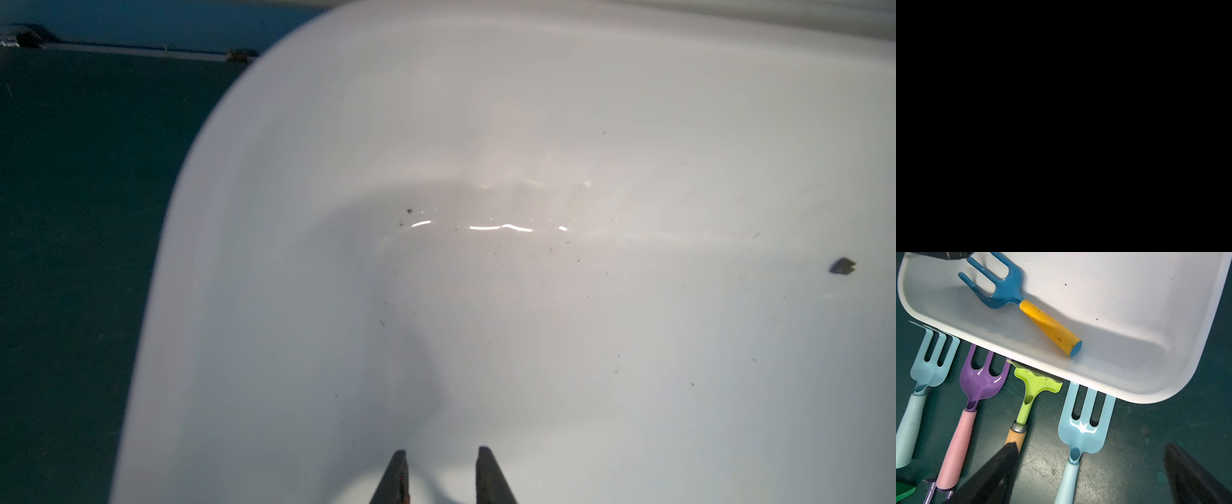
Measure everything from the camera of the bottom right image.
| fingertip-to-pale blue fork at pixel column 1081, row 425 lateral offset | left: 0.8 centimetres |
